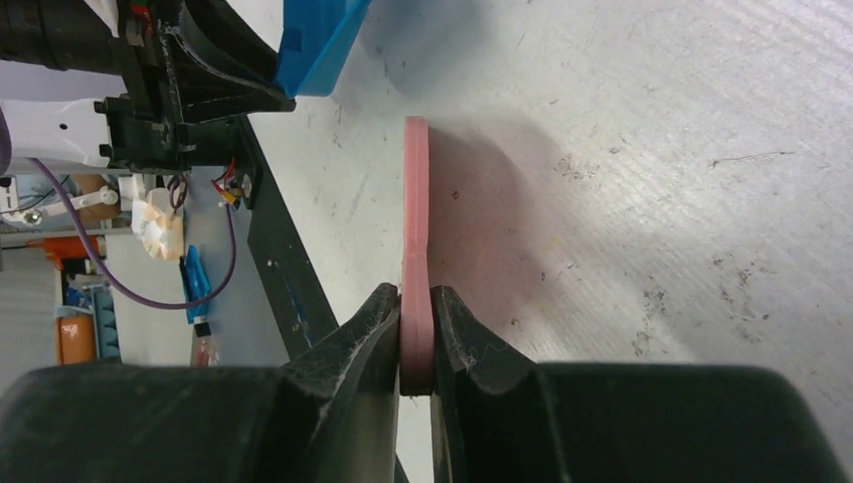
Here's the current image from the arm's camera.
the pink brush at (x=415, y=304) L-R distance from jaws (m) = 0.001 right
